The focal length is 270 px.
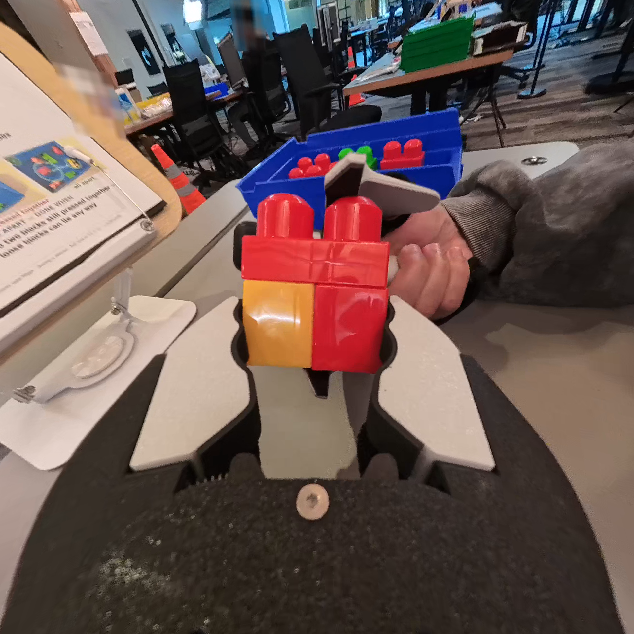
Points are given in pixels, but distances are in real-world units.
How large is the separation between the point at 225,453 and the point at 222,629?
33 millimetres

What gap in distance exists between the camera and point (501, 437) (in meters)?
0.06

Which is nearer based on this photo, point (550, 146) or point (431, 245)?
point (431, 245)

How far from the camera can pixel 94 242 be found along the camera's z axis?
24.3cm

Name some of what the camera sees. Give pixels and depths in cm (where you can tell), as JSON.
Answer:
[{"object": "instruction board", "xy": [68, 205], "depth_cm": 23.8}, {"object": "green block", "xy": [364, 150]}, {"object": "red two-stud block", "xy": [314, 262], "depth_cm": 11.6}, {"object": "blue bin", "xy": [429, 135], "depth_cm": 42.1}, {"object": "yellow block", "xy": [276, 324], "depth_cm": 11.7}, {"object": "grey table", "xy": [548, 394], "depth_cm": 20.0}]

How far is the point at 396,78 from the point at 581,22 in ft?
16.75

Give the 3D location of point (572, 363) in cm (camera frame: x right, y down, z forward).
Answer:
(20.4, 3.7, 21.2)

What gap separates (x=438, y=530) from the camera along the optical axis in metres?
0.04

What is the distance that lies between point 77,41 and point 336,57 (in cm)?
419.5

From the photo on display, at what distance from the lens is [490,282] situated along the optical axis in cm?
26.2

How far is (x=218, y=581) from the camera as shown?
0.131 feet

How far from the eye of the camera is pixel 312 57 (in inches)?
75.57

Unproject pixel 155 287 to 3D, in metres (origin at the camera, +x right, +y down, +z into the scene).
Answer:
(-0.269, -0.049, 0.442)

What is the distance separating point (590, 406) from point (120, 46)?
766.0 cm

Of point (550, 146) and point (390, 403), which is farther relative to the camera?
point (550, 146)

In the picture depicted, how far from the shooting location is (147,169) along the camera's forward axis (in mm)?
296

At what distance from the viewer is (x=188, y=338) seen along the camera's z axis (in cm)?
9.5

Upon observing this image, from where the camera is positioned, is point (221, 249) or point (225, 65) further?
point (225, 65)
